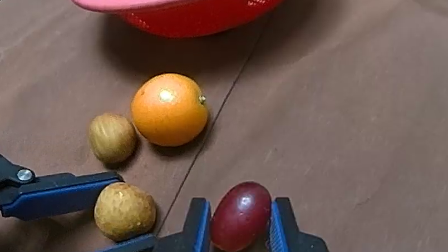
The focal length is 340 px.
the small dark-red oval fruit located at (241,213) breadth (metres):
0.020
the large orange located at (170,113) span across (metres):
0.036
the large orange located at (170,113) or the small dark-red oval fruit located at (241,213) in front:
small dark-red oval fruit
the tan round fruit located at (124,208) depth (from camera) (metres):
0.136
